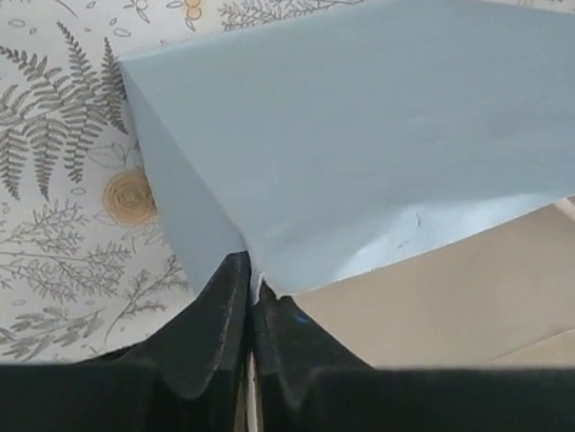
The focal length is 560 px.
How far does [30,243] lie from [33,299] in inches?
1.66

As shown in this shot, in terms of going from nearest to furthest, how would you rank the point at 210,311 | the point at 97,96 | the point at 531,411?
the point at 531,411 → the point at 210,311 → the point at 97,96

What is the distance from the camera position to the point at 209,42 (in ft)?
1.141

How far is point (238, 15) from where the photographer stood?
1.173ft

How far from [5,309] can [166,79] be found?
20.8 cm

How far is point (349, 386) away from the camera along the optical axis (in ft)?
0.108

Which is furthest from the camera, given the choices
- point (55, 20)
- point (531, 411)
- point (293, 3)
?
point (293, 3)

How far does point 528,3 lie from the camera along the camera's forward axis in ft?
1.420

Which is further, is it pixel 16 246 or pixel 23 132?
pixel 16 246

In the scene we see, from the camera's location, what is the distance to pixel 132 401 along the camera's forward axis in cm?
3.2

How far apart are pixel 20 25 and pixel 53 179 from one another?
9.6cm

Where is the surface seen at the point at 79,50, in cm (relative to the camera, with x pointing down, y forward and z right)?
(-10.0, 33.1, -12.6)

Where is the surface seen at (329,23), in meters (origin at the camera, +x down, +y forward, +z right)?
(-0.119, 0.346, 0.026)

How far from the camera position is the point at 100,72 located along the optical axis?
1.113 ft

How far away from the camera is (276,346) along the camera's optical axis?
0.086 m

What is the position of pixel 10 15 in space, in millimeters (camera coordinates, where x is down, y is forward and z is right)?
(-116, 310, -160)

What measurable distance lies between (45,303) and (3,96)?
14.5 cm

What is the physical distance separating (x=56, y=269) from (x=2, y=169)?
0.256ft

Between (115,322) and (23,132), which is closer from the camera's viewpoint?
(23,132)

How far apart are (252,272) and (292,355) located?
0.156 feet

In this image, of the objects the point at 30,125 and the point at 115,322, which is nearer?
the point at 30,125

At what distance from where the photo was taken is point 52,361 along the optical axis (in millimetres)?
400

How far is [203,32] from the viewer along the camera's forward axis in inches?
13.91
